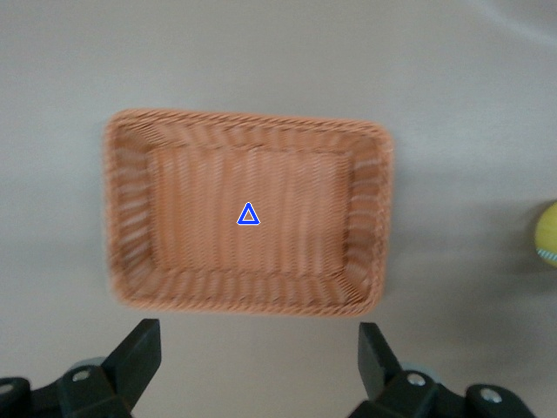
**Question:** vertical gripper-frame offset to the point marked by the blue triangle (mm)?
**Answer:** 34 up

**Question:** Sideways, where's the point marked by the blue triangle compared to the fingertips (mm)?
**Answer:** 36 to the left

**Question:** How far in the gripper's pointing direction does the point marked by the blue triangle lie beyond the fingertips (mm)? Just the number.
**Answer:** 307

